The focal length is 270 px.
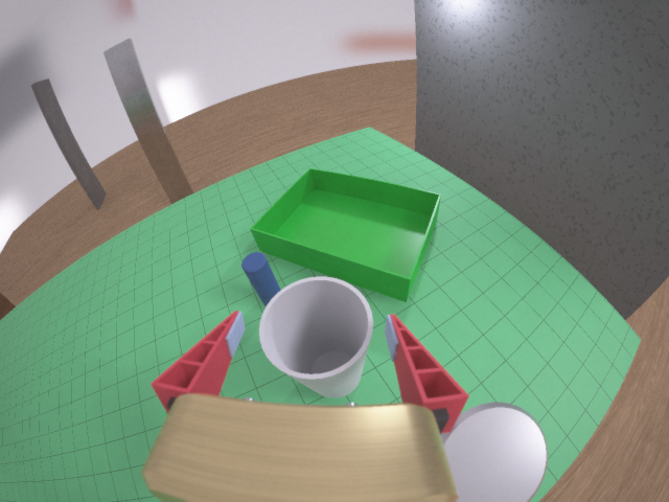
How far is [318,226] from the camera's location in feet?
1.27

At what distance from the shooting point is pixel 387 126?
2.04m

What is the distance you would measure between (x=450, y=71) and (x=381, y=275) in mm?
528

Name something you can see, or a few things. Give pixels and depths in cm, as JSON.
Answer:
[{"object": "cylinder", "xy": [260, 276], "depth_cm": 26.3}, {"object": "tray", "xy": [351, 229], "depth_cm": 37.5}, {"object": "cup", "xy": [318, 334], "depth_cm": 23.5}, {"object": "can", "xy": [497, 454], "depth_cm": 9.6}]

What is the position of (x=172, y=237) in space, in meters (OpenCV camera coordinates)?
(-0.284, -0.023, 0.423)

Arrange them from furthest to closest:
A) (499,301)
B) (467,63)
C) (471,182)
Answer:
(471,182) → (467,63) → (499,301)

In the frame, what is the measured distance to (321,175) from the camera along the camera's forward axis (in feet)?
1.39

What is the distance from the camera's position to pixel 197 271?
0.36m

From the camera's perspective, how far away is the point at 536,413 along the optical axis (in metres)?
0.18

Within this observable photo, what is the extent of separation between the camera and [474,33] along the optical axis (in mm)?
376

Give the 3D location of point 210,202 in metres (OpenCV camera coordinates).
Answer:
(-0.236, -0.093, 0.479)

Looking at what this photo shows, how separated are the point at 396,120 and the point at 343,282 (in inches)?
90.25

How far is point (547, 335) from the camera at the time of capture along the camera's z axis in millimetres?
232

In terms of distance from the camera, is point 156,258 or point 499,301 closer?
point 499,301

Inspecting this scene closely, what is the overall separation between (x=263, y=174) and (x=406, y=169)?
276 millimetres

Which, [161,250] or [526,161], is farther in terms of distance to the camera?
[526,161]

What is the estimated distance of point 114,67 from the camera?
0.88 m

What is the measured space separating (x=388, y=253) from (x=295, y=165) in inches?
11.54
